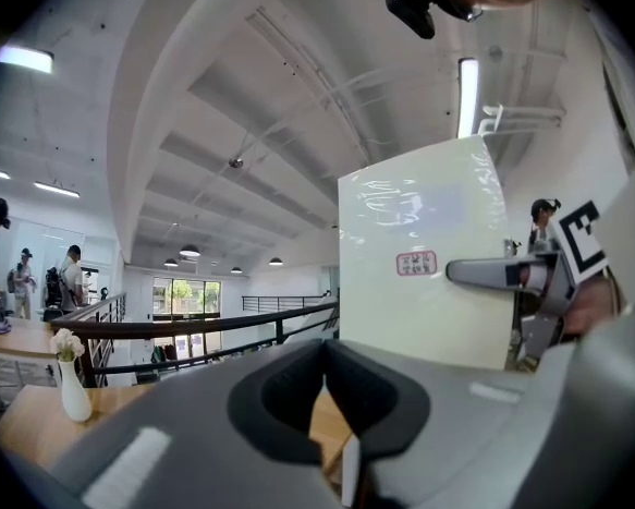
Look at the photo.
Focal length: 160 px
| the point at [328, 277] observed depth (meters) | 6.38 |
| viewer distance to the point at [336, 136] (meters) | 2.39 |
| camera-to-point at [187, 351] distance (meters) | 6.07 |
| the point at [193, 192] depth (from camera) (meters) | 3.44 |
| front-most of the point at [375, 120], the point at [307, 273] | point at [375, 120] |
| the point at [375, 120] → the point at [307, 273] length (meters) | 5.37 |
